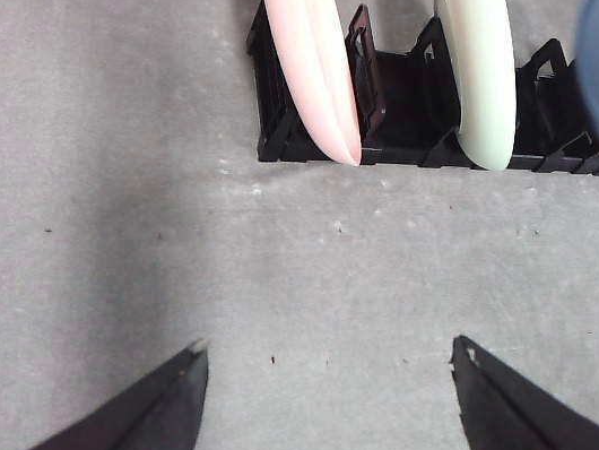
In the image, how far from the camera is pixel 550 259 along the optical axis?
49.3cm

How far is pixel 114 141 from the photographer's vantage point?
1.318 feet

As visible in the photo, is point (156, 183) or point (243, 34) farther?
point (243, 34)

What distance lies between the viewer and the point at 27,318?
344 millimetres

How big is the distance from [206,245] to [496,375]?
1.044 feet

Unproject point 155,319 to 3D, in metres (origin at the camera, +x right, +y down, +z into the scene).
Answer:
(-0.101, 0.066, 0.367)

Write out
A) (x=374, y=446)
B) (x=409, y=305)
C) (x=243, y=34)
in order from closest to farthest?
(x=374, y=446), (x=409, y=305), (x=243, y=34)

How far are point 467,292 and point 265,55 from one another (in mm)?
268

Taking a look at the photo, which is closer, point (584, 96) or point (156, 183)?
point (156, 183)

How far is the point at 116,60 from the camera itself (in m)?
0.43

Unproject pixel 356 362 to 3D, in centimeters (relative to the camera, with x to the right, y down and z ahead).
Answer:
(4.5, 10.8, 39.9)

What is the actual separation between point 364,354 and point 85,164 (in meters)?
0.26

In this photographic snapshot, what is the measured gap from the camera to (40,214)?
0.37 metres

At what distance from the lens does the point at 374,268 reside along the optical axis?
1.413 ft

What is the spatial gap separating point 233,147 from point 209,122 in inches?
1.12

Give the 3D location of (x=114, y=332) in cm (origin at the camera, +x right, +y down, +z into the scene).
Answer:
(-12.4, 7.3, 35.6)

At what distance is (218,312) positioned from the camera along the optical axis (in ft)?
1.25

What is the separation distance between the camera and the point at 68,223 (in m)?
0.37

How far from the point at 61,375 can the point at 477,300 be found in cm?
33.1

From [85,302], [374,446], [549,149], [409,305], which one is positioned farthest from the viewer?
[549,149]

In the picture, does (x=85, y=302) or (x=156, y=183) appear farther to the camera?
(x=156, y=183)

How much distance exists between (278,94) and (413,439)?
11.07 inches

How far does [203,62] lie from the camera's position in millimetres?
450
